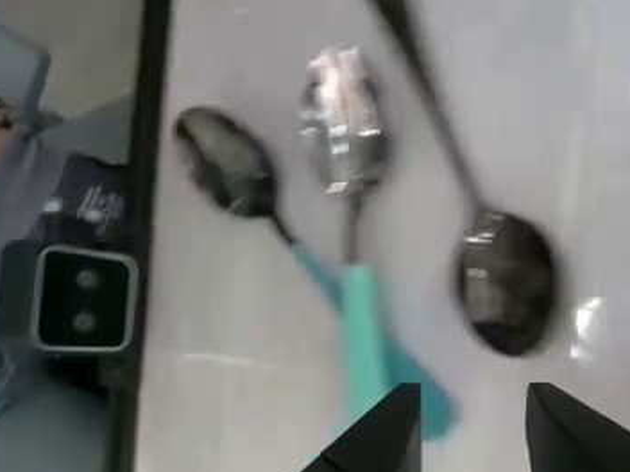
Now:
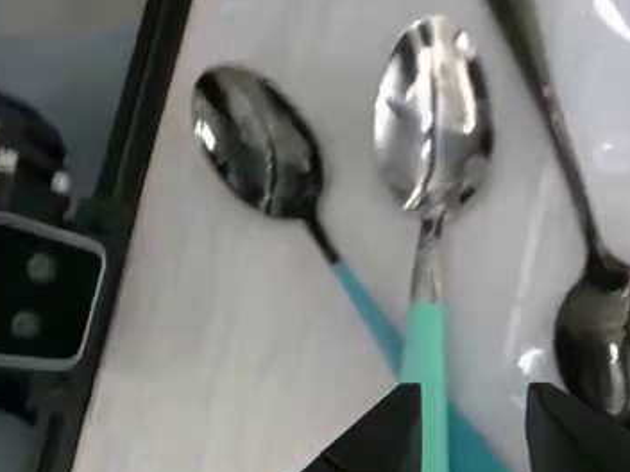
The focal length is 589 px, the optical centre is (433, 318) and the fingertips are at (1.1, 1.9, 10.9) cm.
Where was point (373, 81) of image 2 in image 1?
[296, 106]
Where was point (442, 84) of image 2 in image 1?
[348, 101]
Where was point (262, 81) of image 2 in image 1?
[219, 115]
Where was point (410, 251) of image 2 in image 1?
[344, 226]
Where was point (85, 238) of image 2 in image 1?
[115, 253]
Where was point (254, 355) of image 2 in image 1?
[246, 323]
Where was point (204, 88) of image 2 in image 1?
[180, 130]
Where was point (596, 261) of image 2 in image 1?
[480, 214]
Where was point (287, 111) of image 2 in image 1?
[240, 135]
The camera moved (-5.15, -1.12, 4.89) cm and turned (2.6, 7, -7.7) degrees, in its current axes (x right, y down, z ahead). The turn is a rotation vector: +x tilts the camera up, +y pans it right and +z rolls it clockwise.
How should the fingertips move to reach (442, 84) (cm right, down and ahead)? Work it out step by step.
Same point in image 1: (348, 101)
Lens distortion: small
Without the rotation = (348, 101) rotated by (-2.6, -7, 7.7) degrees = (304, 112)
Parallax in x = 304 - 442 = -138 px
Pixels from centre = 304 - 433 = -129 px
Depth = (focal length · move right - pixels from centre · move ahead) / parallax = (589 · (-5.15) - (-129) · 4.89) / (-138) = (-3033.35 - (-630.81)) / (-138) = -2402.54 / (-138) = 17.4 cm
Right of the camera = (x - centre x) · depth / focal length = (442 - 433) · 17.4 / 589 = 0.3 cm
Down from the camera = (y - centre y) · depth / focal length = (84 - 318) · 17.4 / 589 = -6.9 cm
From the fingertips = (right, down, depth) - fingertips = (0.3, -6.9, 17.4) - (1.1, 1.9, 10.9) = (-0.8, -8.8, 6.5) cm
Would closing now pinch that exact spot? no
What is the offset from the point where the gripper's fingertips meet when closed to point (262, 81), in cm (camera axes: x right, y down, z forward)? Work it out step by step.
Same point in image 1: (219, 115)
Lens distortion: small
Without the rotation = (219, 115) rotated by (-2.6, -7, 7.7) degrees = (167, 102)
Parallax in x = 167 - 262 = -95 px
Pixels from centre = 167 - 433 = -266 px
Depth = (focal length · move right - pixels from centre · move ahead) / parallax = (589 · (-5.15) - (-266) · 4.89) / (-95) = (-3033.35 - (-1300.74)) / (-95) = -1732.61 / (-95) = 18.2 cm
Right of the camera = (x - centre x) · depth / focal length = (262 - 433) · 18.2 / 589 = -5.3 cm
Down from the camera = (y - centre y) · depth / focal length = (81 - 318) · 18.2 / 589 = -7.3 cm
From the fingertips = (right, down, depth) - fingertips = (-5.3, -7.3, 18.2) - (1.1, 1.9, 10.9) = (-6.4, -9.2, 7.3) cm
Would closing now pinch that exact spot? no
